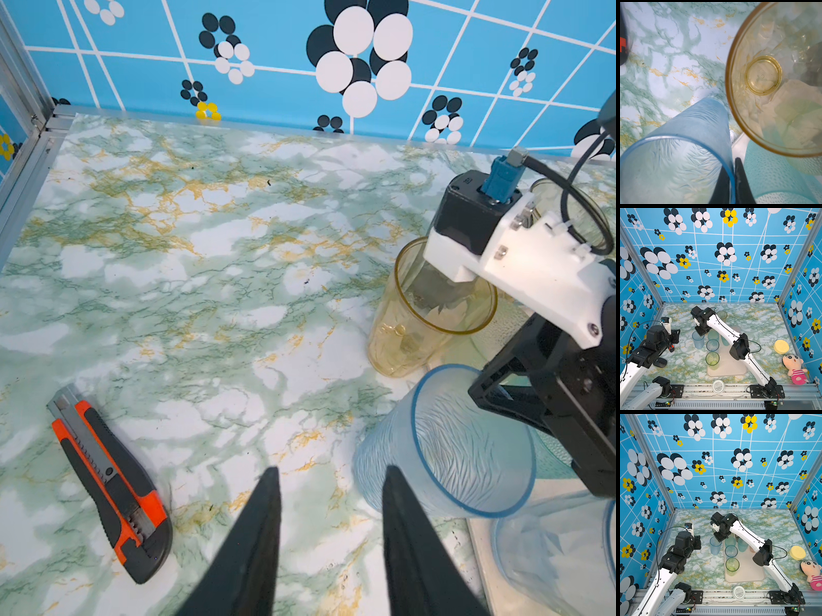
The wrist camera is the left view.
The orange utility knife at pixel (111,480) appears at a camera distance of 29.5 centimeters.
The orange utility knife at pixel (111,480) and point (106,282) sit about 19.2 centimeters from each other.
As far as I can tell, point (311,565) is 29.5 centimeters from the camera.
Of point (106,282) and point (468,75), the more remote from the camera is point (468,75).
